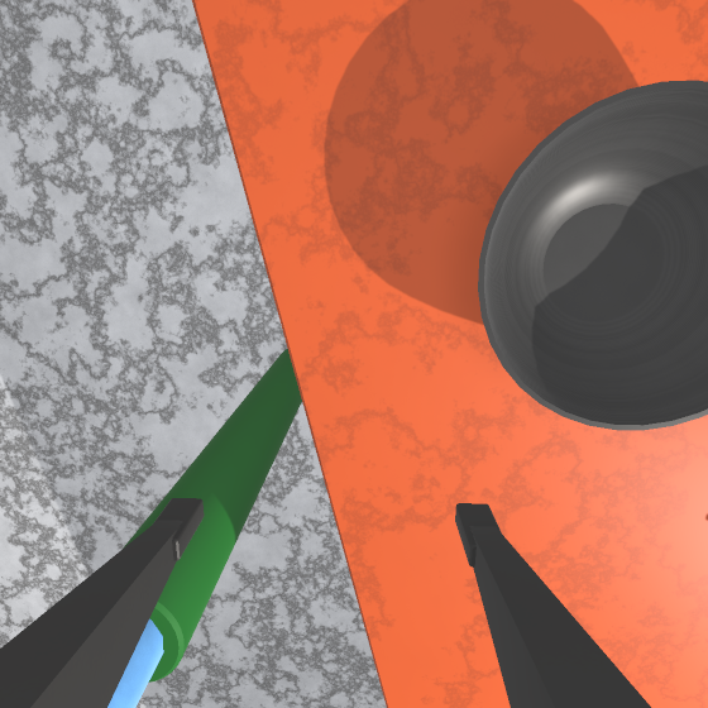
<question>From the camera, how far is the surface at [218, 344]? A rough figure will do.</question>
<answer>approximately 1067 millimetres</answer>
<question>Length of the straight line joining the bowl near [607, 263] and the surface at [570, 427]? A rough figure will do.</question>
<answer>approximately 108 millimetres</answer>
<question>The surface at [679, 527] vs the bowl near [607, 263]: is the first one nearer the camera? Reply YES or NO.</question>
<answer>NO</answer>
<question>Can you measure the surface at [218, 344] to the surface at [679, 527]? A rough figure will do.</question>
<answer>approximately 928 millimetres</answer>
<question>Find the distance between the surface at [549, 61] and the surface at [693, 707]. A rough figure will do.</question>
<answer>approximately 475 millimetres</answer>
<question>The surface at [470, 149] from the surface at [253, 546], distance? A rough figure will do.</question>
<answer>approximately 1165 millimetres</answer>
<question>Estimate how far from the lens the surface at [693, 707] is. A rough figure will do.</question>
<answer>approximately 363 millimetres</answer>
